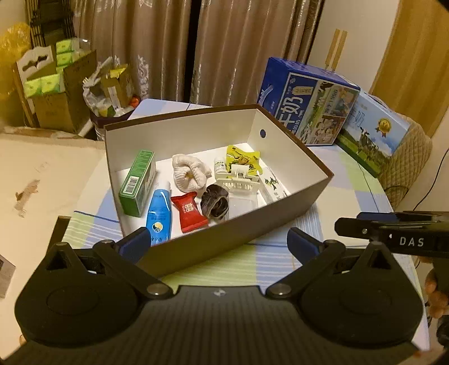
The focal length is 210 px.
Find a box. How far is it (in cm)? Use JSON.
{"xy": [224, 239], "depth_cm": 27.7}
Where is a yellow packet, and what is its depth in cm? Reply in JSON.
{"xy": [243, 159], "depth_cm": 47.0}
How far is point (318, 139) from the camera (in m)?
0.59
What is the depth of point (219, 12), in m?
1.07
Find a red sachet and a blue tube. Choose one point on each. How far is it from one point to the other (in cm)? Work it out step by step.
Red sachet: pixel (189, 210), depth ≈ 34.9 cm
Blue tube: pixel (159, 215), depth ≈ 34.4 cm
Offset in the image plane ≈ 5.3 cm
Depth offset = 34.9 - 34.4 = 0.5 cm
Distance = sqrt(offset in the image plane^2 + depth offset^2) = sqrt(5.3^2 + 0.5^2) = 5.3 cm
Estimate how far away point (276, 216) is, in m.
0.32
